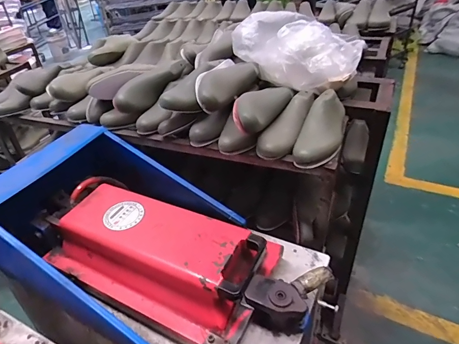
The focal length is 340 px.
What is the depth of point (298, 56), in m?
0.863
